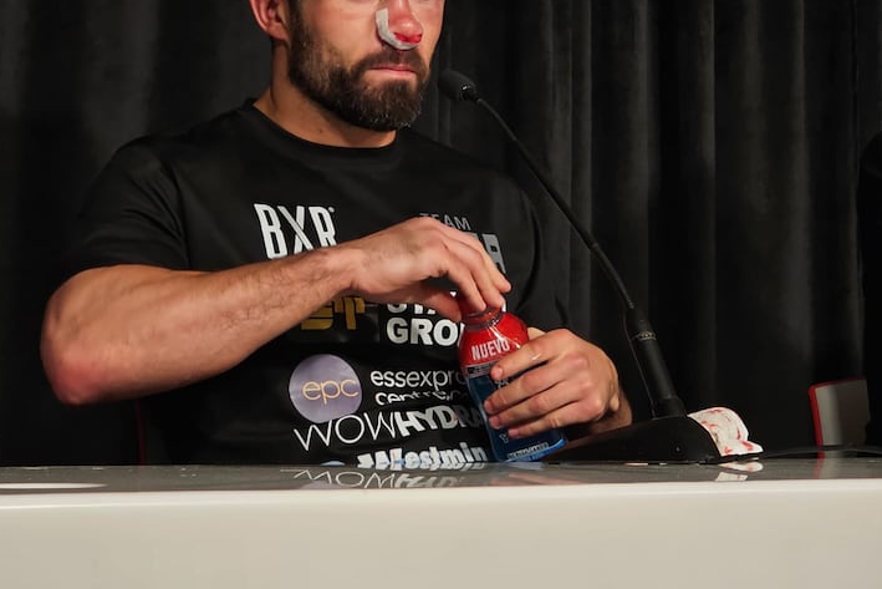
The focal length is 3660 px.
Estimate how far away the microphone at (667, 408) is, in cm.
271.1
